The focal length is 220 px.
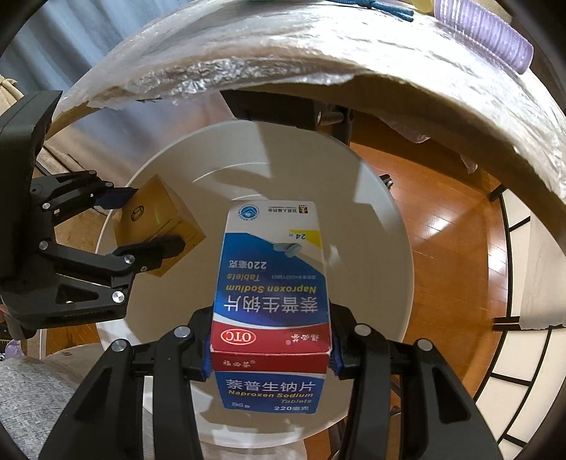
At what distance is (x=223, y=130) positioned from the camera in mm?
174

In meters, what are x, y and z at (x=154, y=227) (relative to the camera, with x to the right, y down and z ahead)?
(-0.072, -0.007, 0.118)

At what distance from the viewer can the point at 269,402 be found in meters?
0.078

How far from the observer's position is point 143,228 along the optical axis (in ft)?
0.397

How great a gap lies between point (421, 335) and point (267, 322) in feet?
3.243

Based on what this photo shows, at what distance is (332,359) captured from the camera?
0.070 m

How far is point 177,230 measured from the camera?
4.79 inches

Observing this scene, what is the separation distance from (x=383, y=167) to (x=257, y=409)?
1.146 meters

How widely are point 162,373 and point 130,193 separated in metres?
0.138

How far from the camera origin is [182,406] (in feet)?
0.138

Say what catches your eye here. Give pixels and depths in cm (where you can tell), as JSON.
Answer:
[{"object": "purple hair roller", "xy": [485, 25]}, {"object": "brown box", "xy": [159, 226], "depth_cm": 11.7}]

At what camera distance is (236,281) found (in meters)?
0.086

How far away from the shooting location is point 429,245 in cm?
81.3

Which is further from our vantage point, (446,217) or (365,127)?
(365,127)

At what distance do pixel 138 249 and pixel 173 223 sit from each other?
29 millimetres

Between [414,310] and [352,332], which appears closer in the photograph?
[352,332]

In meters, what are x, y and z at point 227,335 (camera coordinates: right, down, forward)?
(-0.017, 0.036, 0.073)
